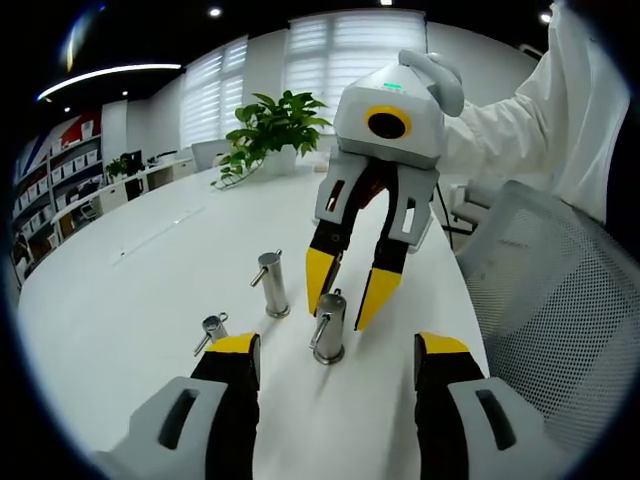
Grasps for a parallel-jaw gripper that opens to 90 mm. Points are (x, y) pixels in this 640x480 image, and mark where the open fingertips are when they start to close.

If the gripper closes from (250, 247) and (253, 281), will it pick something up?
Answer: No

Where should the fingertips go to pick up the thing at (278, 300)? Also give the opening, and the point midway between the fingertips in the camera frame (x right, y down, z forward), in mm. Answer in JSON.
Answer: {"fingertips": [[256, 273], [291, 300]], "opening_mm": 54, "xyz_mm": [-57, 38, 188]}

